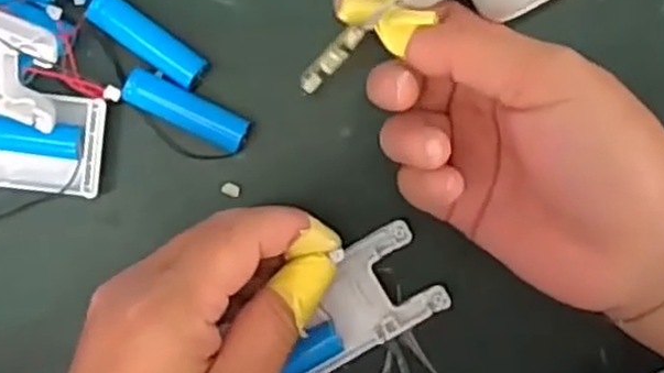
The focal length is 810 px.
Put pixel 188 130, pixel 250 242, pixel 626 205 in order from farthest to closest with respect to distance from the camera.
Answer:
pixel 188 130, pixel 250 242, pixel 626 205

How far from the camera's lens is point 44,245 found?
33.4 cm

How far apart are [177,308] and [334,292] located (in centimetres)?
8.8

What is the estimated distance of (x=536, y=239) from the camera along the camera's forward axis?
27.4 cm

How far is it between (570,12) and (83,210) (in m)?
0.214

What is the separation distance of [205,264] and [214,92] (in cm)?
9.5

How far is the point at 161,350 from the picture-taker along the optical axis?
0.814ft

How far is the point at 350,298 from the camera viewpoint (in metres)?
0.323

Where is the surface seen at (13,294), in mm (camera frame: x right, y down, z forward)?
(-133, 45, 335)

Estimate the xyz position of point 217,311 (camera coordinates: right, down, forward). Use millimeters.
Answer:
(-37, 41, 263)

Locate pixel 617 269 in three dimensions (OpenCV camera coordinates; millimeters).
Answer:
(89, 26, 252)

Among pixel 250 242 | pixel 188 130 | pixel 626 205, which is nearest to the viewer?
pixel 626 205

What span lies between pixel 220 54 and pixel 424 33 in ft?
0.318

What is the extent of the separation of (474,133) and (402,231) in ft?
0.164

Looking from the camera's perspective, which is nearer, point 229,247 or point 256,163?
point 229,247

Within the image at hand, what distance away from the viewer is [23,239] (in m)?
0.334

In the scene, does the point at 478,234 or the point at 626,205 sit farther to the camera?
the point at 478,234

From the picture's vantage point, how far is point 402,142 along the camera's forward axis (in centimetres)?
27.0

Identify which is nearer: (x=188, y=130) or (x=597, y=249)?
(x=597, y=249)

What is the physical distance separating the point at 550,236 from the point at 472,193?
3.7cm

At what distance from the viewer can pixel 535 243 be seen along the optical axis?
0.274 meters

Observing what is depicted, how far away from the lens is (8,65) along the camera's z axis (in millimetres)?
302

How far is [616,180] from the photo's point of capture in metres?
0.245
